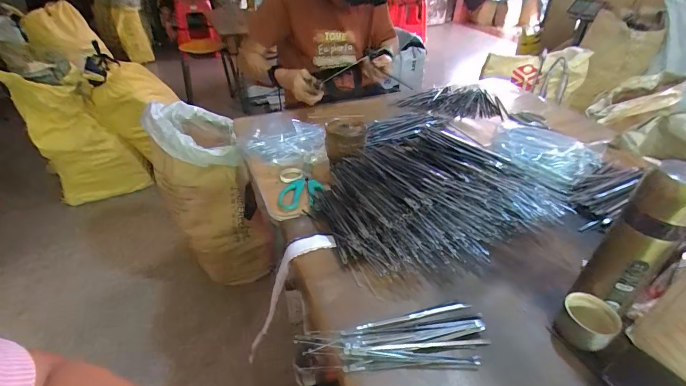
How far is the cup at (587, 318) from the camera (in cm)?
46.6
